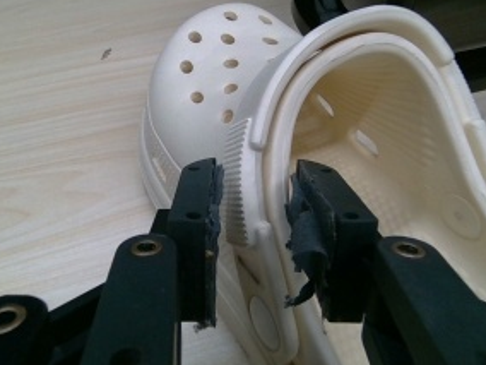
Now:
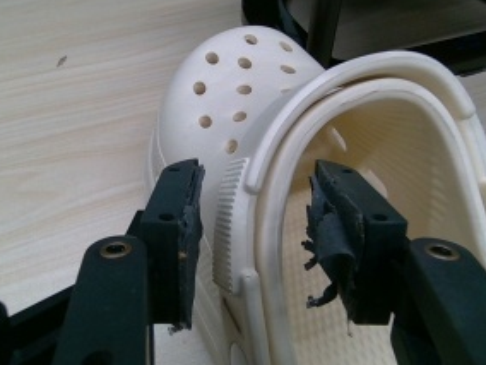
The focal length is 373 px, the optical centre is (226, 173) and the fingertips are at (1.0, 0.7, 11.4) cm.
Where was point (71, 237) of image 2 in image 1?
[116, 240]
